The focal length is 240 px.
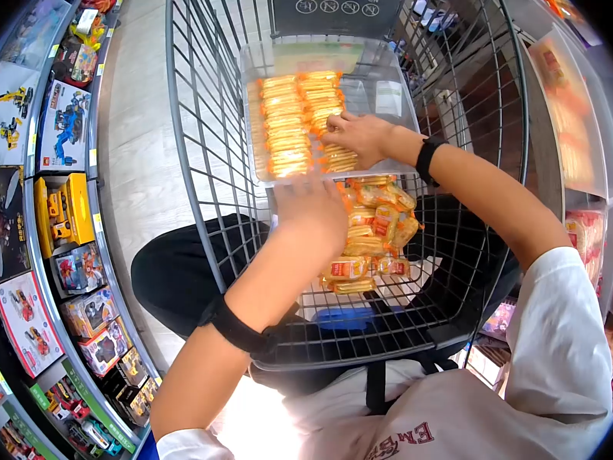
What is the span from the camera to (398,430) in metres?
0.165

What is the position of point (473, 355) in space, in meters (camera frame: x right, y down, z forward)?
(0.596, 0.433, 0.589)

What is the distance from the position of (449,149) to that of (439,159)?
21mm

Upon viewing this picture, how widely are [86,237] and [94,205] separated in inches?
6.14

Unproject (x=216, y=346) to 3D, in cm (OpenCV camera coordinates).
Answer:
(-7.2, 9.2, 16.2)

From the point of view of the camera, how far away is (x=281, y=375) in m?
0.349

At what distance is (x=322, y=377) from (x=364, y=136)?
1.393 feet

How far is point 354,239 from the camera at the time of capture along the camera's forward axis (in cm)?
43.1

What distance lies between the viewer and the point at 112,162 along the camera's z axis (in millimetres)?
885

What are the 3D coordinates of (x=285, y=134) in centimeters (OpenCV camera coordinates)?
(-4.3, -19.9, 46.3)

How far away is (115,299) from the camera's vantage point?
2.751ft

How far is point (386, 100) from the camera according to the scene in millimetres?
507

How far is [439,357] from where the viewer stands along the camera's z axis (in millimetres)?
378

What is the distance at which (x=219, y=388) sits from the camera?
16.0 centimetres

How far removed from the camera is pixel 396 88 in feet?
1.615

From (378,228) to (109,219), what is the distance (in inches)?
50.32
